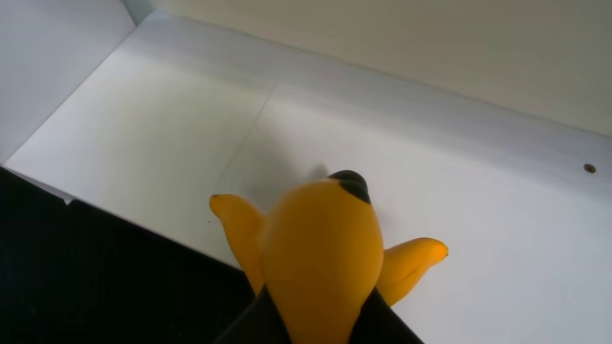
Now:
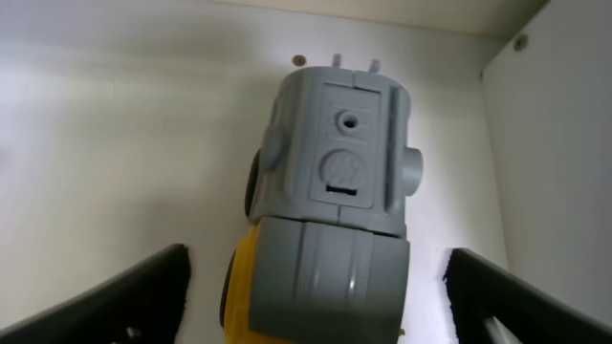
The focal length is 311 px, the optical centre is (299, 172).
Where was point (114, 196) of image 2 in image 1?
[480, 244]
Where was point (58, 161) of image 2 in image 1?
[438, 210]
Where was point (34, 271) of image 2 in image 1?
[436, 283]
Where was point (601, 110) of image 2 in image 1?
out of view
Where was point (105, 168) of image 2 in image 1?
[470, 222]
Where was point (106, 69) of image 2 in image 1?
[457, 151]
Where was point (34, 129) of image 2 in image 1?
[418, 184]
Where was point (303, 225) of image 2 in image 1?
out of view
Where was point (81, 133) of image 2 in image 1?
[449, 193]
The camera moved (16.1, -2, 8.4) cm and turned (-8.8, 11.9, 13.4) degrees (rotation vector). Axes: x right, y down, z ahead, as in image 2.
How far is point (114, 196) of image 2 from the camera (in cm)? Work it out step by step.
Match in image 1: (480, 244)
Lens distortion: small
Without the rotation = (480, 244) rotated by (8.8, -11.9, -13.4) degrees = (405, 159)
Disparity in x = 405 - 114 = 291 px
Pixels from centre = 405 - 299 = 106 px
Depth = (focal length * move right - pixels from centre * move ahead) / disparity = (311 * 16.1 - 106 * 8.4) / 291 = (5007.1 - 890.4) / 291 = 4116.7 / 291 = 14.1 cm
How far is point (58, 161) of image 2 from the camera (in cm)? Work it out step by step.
Match in image 1: (438, 210)
Lens distortion: small
Without the rotation = (438, 210) rotated by (8.8, -11.9, -13.4) degrees = (366, 138)
Disparity in x = 366 - 58 = 308 px
Pixels from centre = 366 - 299 = 67 px
Depth = (focal length * move right - pixels from centre * move ahead) / disparity = (311 * 16.1 - 67 * 8.4) / 308 = (5007.1 - 562.8) / 308 = 4444.3 / 308 = 14.4 cm
